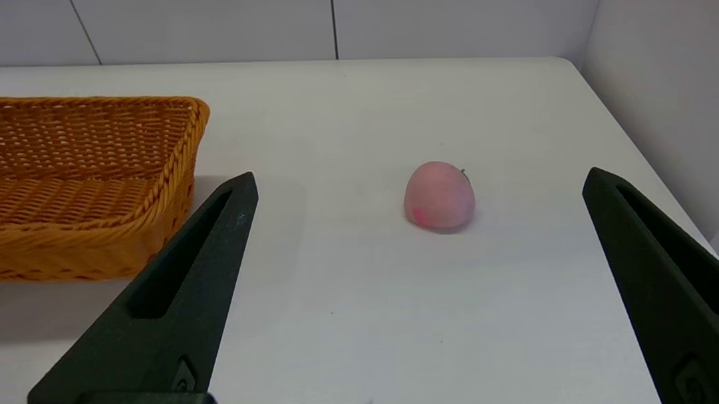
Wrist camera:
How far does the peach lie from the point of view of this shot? 0.375 m
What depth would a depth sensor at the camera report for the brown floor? no brown floor in view
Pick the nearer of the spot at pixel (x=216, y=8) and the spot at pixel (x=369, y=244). the spot at pixel (x=369, y=244)
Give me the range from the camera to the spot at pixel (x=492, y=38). 0.667 m
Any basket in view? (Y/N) Y
